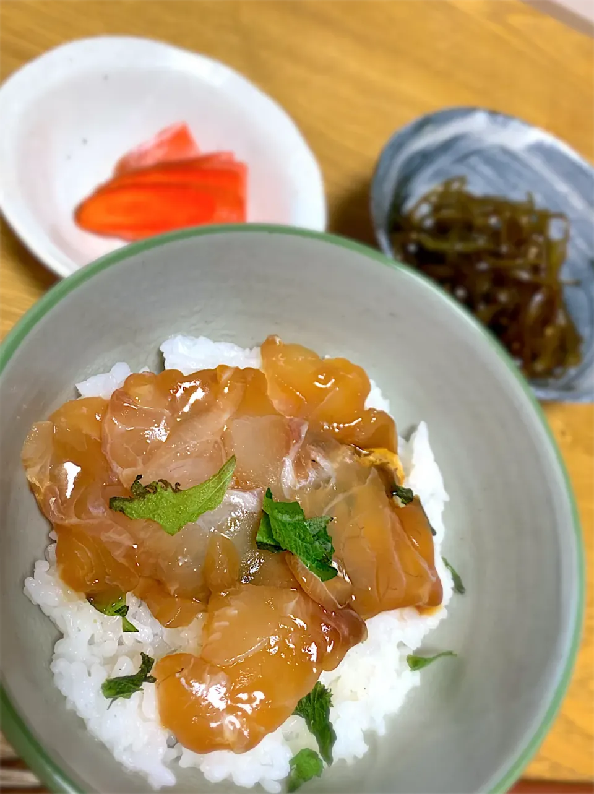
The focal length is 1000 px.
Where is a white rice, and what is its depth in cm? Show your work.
Pixel: (120, 651)
Edges: (66, 695), (440, 556)
Size in pixels = √((440 − 66)² + (695 − 556)²) = 399 px
True size ≈ 10.2 cm
Depth = focal length × true size / size in pixels = 1000 × 10.2 / 399 = 25.6 cm
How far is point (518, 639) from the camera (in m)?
0.266
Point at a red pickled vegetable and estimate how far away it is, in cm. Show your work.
Pixel: (167, 189)
Edges: (75, 211), (246, 170)
Size in pixels = √((246 − 75)² + (211 − 170)²) = 176 px
True size ≈ 6.3 cm
Depth = focal length × true size / size in pixels = 1000 × 6.3 / 176 = 35.8 cm
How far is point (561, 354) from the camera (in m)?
0.390
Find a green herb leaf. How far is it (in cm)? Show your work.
Pixel: (174, 499)
Edges: (112, 509), (227, 487)
Size in pixels = √((227 − 112)² + (509 − 487)²) = 117 px
True size ≈ 2.8 cm
Depth = focal length × true size / size in pixels = 1000 × 2.8 / 117 = 23.9 cm
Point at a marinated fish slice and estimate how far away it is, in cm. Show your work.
Pixel: (250, 667)
Edges: (167, 727), (349, 609)
Size in pixels = √((349 − 167)² + (727 − 609)²) = 217 px
True size ≈ 5.1 cm
Depth = focal length × true size / size in pixels = 1000 × 5.1 / 217 = 23.5 cm
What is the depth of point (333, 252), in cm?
27.0
